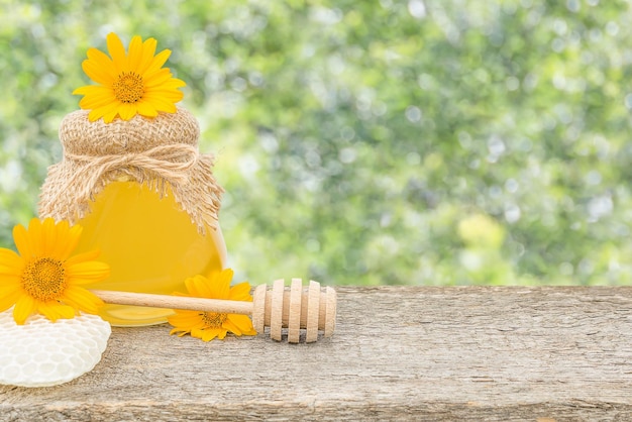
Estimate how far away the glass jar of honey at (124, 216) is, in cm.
106.3
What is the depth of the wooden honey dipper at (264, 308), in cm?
105.8
